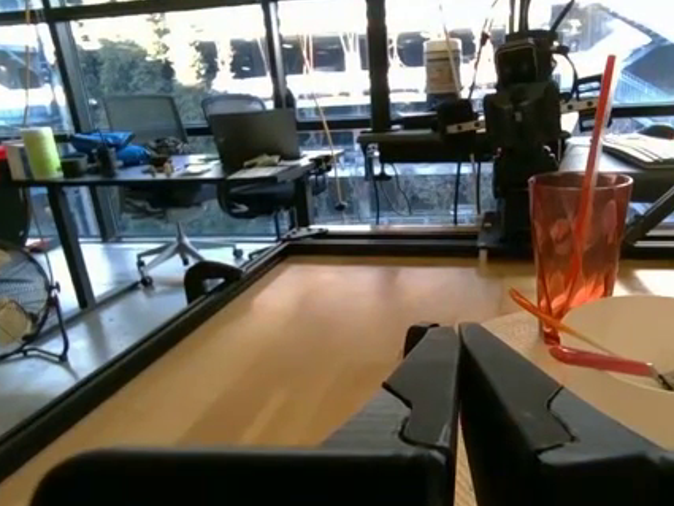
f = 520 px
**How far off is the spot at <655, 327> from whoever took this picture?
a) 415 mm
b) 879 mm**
a

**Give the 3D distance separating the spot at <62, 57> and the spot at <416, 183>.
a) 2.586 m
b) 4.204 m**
a

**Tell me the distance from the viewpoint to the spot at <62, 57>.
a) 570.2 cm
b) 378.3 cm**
b

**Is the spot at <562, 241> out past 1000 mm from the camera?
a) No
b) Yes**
a

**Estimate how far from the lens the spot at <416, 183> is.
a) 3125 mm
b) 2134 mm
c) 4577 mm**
a

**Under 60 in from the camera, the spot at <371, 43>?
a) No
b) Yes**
b

